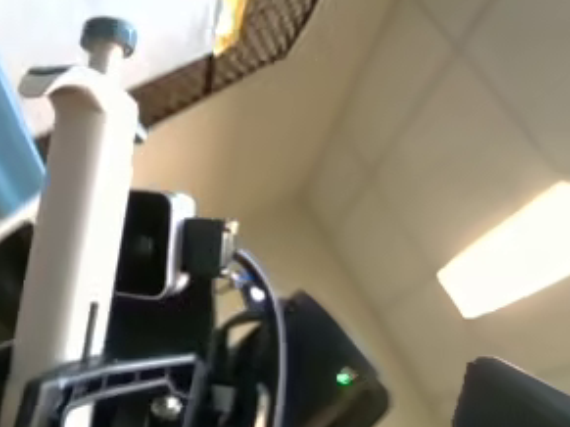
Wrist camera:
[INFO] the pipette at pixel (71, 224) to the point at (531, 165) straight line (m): 2.57
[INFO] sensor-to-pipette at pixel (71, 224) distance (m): 0.18
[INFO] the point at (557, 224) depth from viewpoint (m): 2.63
